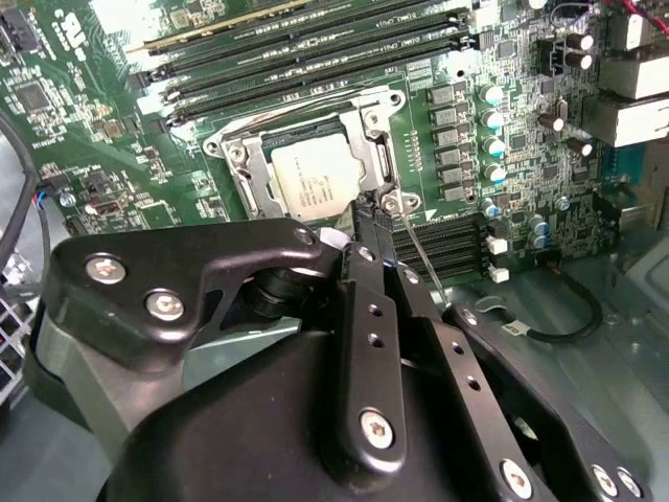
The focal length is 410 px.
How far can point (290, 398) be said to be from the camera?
6.9 cm

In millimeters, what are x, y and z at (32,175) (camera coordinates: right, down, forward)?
(-147, -36, 200)

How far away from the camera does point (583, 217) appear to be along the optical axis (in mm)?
234

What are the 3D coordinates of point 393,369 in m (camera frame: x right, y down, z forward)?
(0.011, 0.023, 0.078)

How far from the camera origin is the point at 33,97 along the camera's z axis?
7.72 inches

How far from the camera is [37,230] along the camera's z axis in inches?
9.78

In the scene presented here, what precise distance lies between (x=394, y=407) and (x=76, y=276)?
56 mm

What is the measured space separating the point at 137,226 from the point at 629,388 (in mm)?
256

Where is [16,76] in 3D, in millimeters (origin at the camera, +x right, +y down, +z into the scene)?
(-148, -81, 192)

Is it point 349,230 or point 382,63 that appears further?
point 382,63

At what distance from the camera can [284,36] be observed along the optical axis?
18.2cm

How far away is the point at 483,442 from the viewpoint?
6.9 centimetres

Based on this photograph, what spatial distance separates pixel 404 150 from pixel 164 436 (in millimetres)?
185

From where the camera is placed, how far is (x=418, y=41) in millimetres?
185

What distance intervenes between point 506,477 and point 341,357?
32 millimetres

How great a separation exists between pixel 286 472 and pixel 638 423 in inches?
6.76

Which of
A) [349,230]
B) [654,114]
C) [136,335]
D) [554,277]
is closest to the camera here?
[136,335]

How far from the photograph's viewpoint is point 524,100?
0.20 metres

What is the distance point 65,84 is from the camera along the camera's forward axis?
194 millimetres

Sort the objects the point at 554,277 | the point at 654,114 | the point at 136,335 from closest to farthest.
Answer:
the point at 136,335
the point at 654,114
the point at 554,277

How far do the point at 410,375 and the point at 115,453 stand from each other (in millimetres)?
57

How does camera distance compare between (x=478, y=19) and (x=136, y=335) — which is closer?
(x=136, y=335)

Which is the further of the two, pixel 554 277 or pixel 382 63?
pixel 554 277
